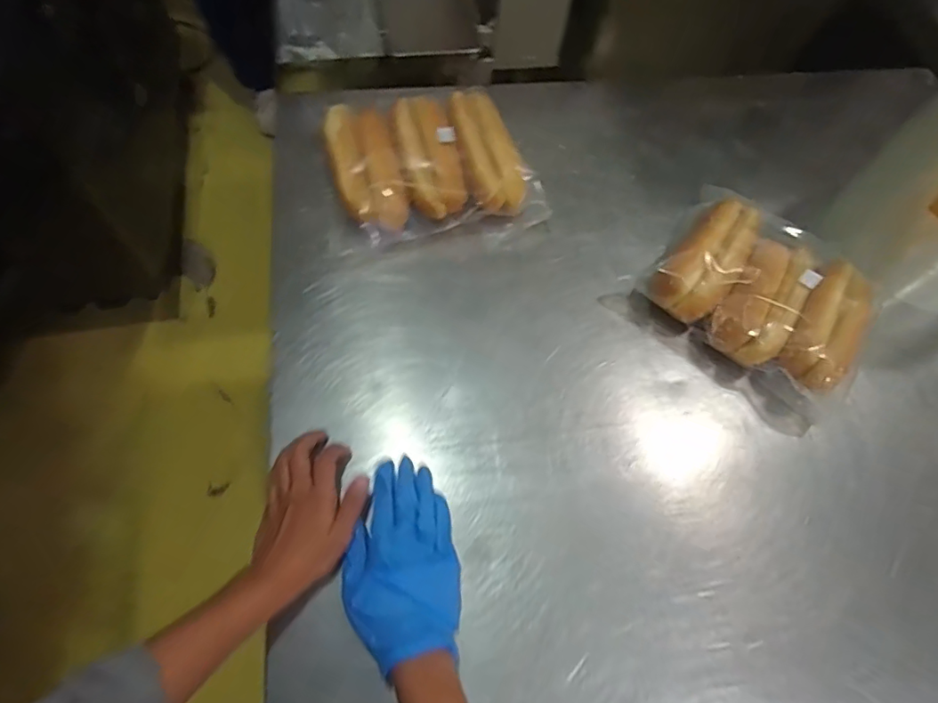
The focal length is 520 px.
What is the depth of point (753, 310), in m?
0.557
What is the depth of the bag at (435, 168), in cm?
64.6
